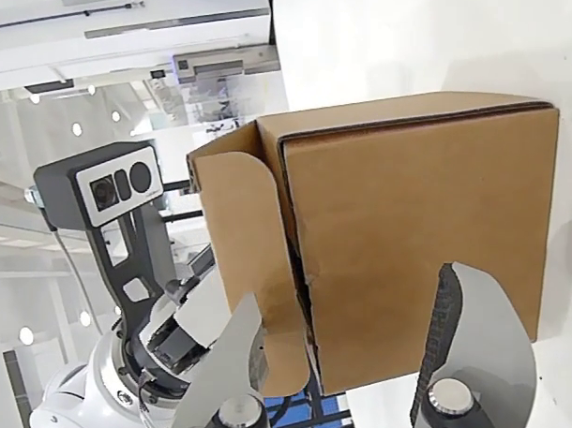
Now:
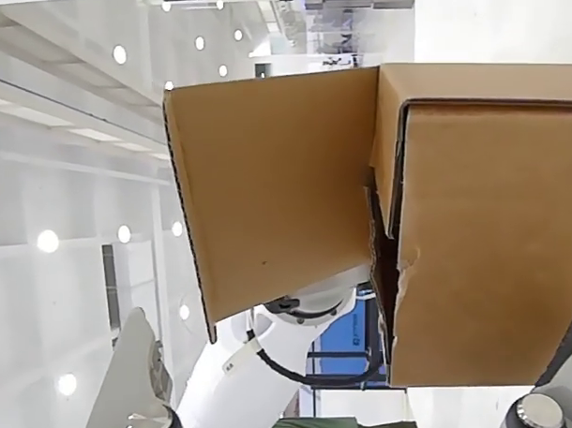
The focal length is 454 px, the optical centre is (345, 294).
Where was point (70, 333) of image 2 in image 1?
out of view
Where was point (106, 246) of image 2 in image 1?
[8, 353]
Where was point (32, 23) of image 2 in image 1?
out of view
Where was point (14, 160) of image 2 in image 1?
out of view
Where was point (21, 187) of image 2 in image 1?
out of view
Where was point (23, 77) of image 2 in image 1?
out of view
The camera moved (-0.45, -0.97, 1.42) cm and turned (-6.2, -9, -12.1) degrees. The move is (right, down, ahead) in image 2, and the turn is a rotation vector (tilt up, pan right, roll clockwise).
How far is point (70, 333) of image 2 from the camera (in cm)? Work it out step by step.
Same point in image 1: out of view, so can't triangulate
Depth ~ 432.5 cm
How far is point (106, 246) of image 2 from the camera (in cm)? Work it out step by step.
Same point in image 1: (8, 353)
Lens distortion: small
Corrected for the turn = (8, 353) rotated by (6.2, 9, 12.1) degrees = (108, 243)
Disparity in y = 243 - 246 = -3 px, too small to triangulate
Depth ~ 469.4 cm
